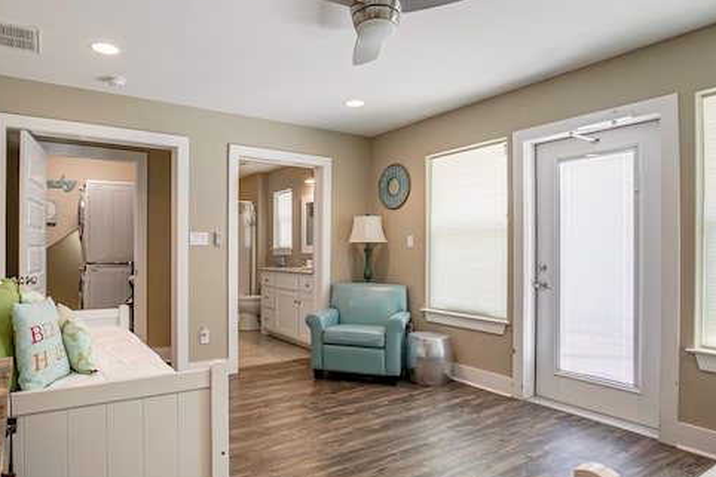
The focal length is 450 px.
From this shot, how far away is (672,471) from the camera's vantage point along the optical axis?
2472 mm

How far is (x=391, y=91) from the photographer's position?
3.60m

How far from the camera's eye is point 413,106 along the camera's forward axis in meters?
4.02

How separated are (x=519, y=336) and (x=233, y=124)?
3.08 m

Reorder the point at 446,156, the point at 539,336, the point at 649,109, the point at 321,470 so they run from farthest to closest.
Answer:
the point at 446,156, the point at 539,336, the point at 649,109, the point at 321,470

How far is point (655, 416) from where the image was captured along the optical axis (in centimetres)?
296

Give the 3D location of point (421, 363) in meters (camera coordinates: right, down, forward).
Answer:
(0.53, 1.08, 3.91)

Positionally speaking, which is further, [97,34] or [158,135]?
[158,135]

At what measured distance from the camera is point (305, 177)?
631 centimetres

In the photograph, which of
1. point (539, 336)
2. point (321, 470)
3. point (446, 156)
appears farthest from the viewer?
point (446, 156)

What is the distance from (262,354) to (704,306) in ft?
12.7

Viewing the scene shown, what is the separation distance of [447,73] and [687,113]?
4.69 ft

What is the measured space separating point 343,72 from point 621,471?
115 inches

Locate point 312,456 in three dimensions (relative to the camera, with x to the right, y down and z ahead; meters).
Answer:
(-0.26, 1.22, 2.46)

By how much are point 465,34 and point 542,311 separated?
2.14 meters

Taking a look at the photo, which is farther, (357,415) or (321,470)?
(357,415)

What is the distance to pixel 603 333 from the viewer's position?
3263 mm

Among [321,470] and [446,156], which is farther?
[446,156]

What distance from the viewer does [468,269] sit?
4.10 m

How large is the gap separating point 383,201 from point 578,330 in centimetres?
228

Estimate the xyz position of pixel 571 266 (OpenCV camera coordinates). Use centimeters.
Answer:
(156, 21, 346)

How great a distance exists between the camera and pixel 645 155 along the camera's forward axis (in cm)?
306

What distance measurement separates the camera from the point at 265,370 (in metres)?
4.23
